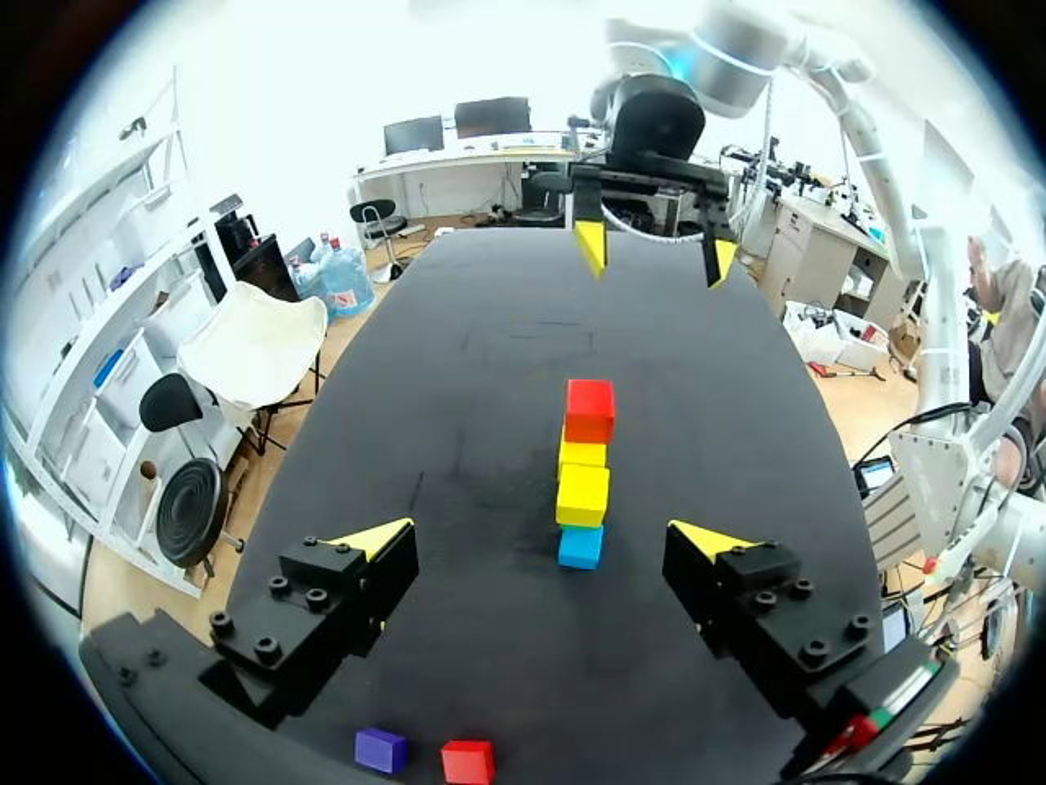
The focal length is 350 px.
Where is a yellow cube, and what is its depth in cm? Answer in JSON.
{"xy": [582, 497], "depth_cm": 20.5}
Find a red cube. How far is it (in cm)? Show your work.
Location: (590, 396)
Opposite edges: (588, 443), (591, 381)
Apparent size = √((591 − 588)² + (443 − 381)²) = 62 px
Actual size ≈ 4.1 cm
Distance from the camera = focal length × actual size ÷ apparent size = 350 × 4.1 ÷ 62 = 23.1 cm
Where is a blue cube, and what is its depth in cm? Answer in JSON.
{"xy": [582, 540], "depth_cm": 24.0}
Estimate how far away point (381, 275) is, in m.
2.19
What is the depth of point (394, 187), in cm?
271.3
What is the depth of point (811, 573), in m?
0.22
